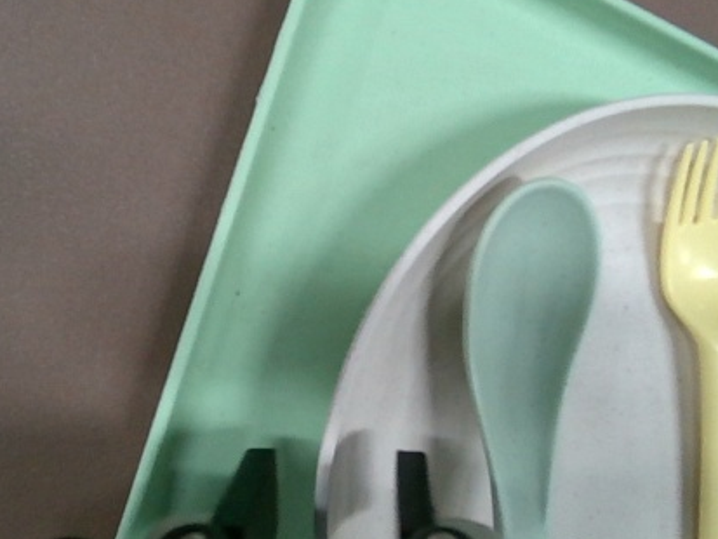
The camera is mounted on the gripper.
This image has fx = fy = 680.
Point (538, 305) — depth? In centimetres, please. -> about 17.0cm
Point (532, 286) — depth? In centimetres, please. -> about 16.8cm
Point (325, 139) — depth? In centimetres, please. -> about 16.8cm
Point (696, 336) — depth? In centimetres, please. -> about 19.1cm
Point (463, 386) — depth? In centimetres, please. -> about 17.1cm
Point (240, 367) — depth? In centimetres, please. -> about 16.7cm
Camera-to-point (245, 59) range? In centimetres, please. -> about 16.6cm
